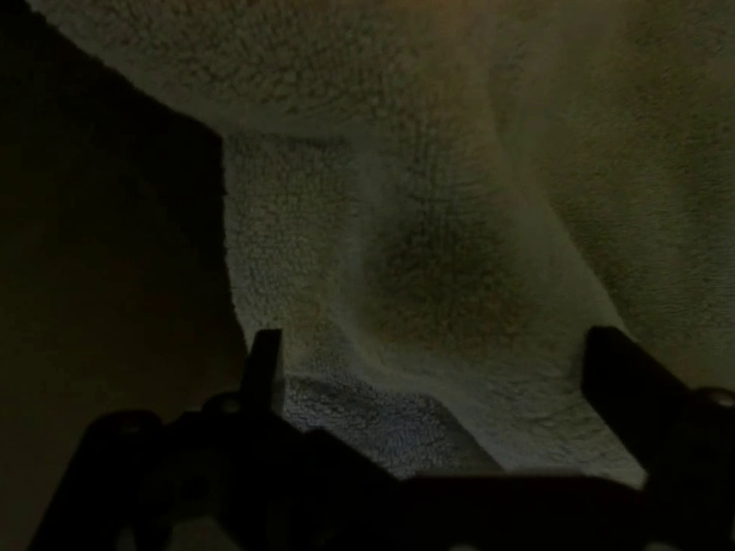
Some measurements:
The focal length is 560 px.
**Camera-to-point (x=278, y=101) range (centimeters)?**
13.8

**Distance of point (x=623, y=453) from camera < 43 cm? Yes or no?**
Yes

**Kindly provide the distance between point (x=623, y=453) and point (x=452, y=357). I need it in centimeters.**
5.9

**What is the depth separation between point (x=398, y=315) and point (x=40, y=504), the farther of the two (centimeters)?**
3.5

